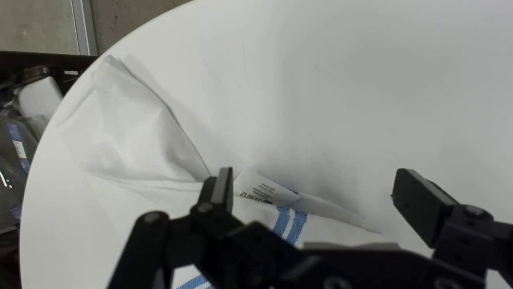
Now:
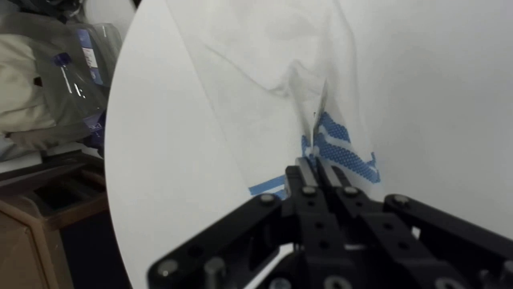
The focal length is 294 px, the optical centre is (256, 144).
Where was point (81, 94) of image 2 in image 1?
[7, 184]
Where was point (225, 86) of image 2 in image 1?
[119, 205]
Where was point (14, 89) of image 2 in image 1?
out of view
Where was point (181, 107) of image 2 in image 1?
[87, 218]
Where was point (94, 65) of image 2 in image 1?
[23, 156]
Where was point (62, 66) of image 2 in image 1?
out of view
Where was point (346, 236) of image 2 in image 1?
on the gripper
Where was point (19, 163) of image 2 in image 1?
out of view
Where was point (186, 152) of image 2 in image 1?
[94, 260]
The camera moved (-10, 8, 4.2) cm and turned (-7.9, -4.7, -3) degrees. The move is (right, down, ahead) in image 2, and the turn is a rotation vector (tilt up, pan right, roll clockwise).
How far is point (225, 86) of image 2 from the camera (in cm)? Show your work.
Same point in image 1: (119, 205)
Lens distortion: small
Without the rotation = (119, 205) rotated by (7.9, 4.7, 3) degrees = (148, 156)
Disparity in x = 148 - 225 = -77 px
Pixels from centre = 148 - 256 = -108 px
Depth = (focal length × move right - pixels from centre × move ahead) / disparity = (294 × (-10) - (-108) × 4.2) / (-77) = (-2940 - (-453.6)) / (-77) = -2486.4 / (-77) = 32.3 cm
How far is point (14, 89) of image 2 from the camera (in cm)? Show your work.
Same point in image 1: out of view, so can't triangulate
Depth ≈ 60.1 cm
